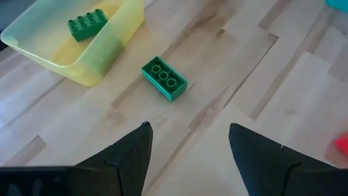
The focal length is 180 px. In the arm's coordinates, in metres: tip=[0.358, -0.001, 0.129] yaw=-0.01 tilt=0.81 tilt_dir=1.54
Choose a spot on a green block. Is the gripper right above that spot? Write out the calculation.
Green block: pixel (164, 78)
Where the gripper would land: (181, 159)
Error right in the picture ~ -0.024 m
Error up in the picture ~ 0.110 m
Picture right, in the arm's axes = (cos(yaw), sin(yaw)) = (cos(-0.01), sin(-0.01)) = (1.000, -0.010)
Picture up, in the arm's axes = (-sin(yaw), cos(yaw)) = (0.010, 1.000)
Move = error right * picture right + error up * picture up = -0.024 * (1.000, -0.010) + 0.110 * (0.010, 1.000) = (-0.023, 0.110) m
Target = tip + move = (0.358, -0.001) + (-0.023, 0.110) = (0.335, 0.109) m
Length of the move = sqrt((-0.023)**2 + 0.110**2) = 0.112 m
Lined up (within 0.02 m)? 0.112 >= 0.02, so no
